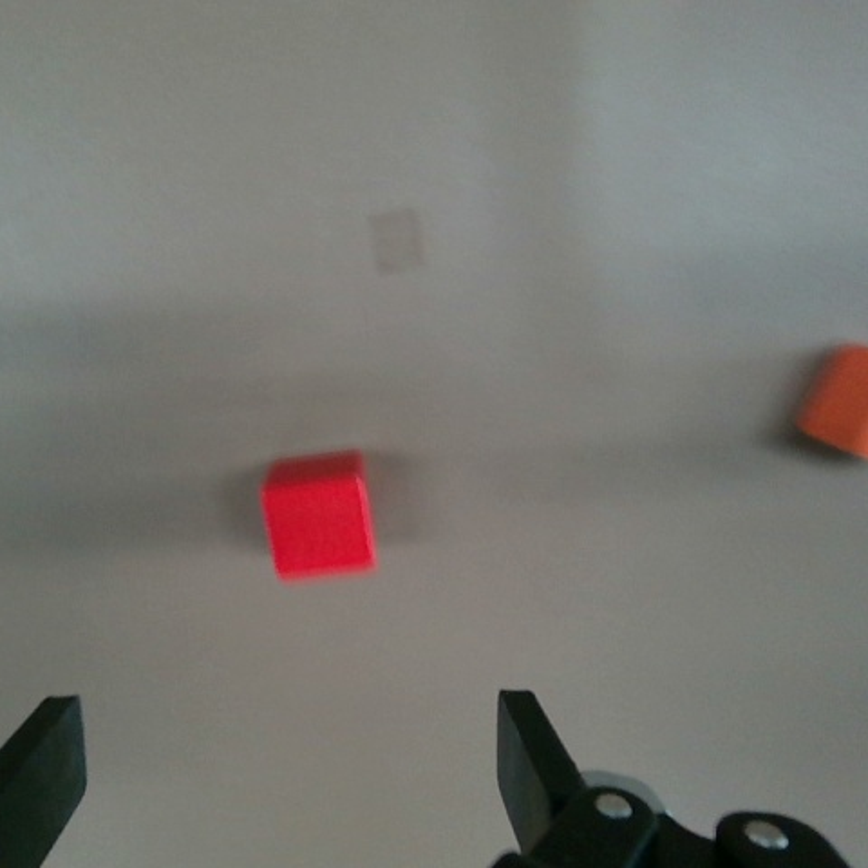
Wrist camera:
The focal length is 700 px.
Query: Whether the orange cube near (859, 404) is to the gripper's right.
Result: yes
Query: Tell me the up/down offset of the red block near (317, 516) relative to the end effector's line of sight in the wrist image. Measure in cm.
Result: up by 1.3cm
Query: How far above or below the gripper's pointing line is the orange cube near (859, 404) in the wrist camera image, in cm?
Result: up by 6.5cm
